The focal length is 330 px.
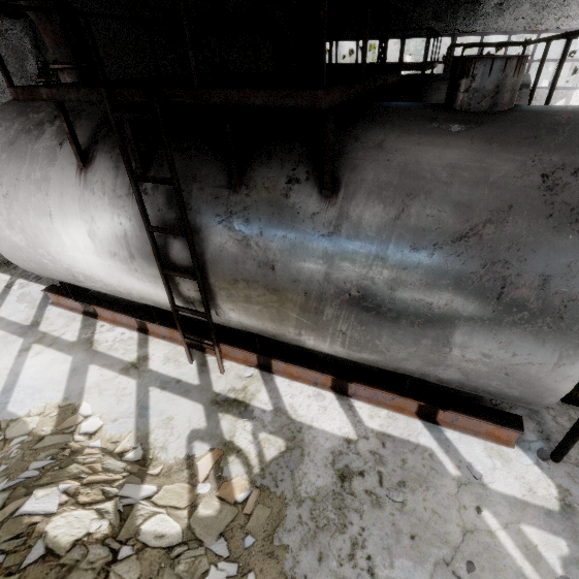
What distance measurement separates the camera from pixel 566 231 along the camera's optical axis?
8.70 feet

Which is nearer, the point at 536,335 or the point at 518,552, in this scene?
the point at 536,335

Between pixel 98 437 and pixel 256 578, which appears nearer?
pixel 256 578

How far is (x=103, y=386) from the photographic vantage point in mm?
5418

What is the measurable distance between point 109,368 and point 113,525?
2974 mm

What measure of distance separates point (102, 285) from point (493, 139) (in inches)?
229

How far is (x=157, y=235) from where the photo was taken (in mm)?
4345

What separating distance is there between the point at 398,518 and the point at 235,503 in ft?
6.13

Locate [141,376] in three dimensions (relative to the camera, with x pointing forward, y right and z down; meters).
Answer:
(5.55, -2.42, 1.44)

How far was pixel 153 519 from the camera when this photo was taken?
340cm

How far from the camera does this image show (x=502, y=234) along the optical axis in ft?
9.25

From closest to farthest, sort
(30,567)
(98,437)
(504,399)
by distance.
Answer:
(30,567) → (504,399) → (98,437)

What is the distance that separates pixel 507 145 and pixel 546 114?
0.64 metres

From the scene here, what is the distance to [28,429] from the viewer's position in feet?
15.5

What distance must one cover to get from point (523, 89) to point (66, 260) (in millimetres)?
11013

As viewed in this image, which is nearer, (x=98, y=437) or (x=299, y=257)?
(x=299, y=257)

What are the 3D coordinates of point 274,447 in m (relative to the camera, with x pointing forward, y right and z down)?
(4.37, -0.20, 2.11)

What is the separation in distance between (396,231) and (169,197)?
275cm

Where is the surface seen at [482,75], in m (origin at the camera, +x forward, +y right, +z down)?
(3.23, 1.91, -2.11)

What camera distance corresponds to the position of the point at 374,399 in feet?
15.9

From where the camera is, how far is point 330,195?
3406mm

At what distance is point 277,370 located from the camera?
17.9 ft

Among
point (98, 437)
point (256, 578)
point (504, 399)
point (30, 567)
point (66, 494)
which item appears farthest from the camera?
point (98, 437)
